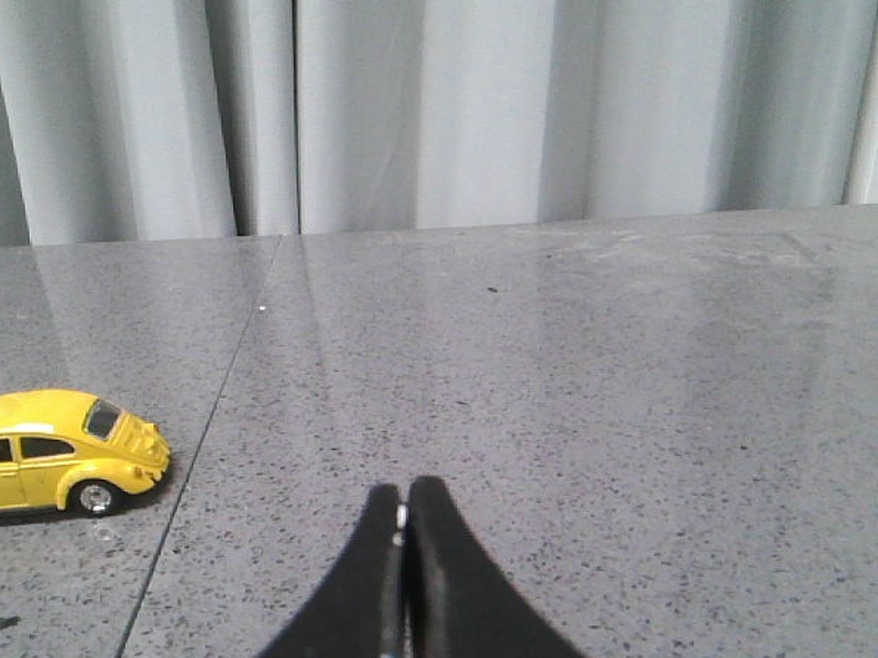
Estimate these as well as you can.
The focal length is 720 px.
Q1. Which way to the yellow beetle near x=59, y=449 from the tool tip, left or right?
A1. Left

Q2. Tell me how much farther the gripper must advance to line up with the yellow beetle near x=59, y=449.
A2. 14.6 centimetres

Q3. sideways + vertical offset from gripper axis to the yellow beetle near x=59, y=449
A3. Left 13.3 centimetres, down 6.6 centimetres

